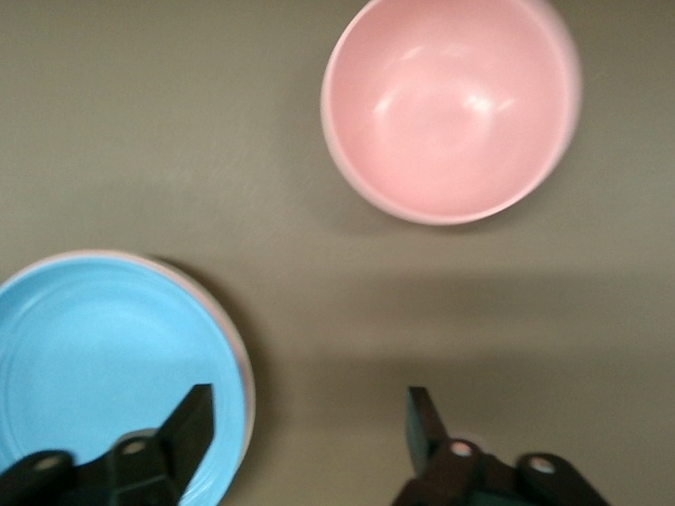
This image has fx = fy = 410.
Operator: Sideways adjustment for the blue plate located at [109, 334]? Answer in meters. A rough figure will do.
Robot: left 0.15 m
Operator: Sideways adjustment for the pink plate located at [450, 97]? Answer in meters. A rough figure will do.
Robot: right 0.08 m
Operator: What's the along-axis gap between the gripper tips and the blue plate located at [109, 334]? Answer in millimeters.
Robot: 117 mm
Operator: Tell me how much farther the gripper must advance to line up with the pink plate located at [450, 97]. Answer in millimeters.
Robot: 108 mm
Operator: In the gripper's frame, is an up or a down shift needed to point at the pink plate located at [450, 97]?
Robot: up
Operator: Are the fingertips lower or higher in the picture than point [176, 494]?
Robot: higher
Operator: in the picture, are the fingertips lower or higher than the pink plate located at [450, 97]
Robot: lower
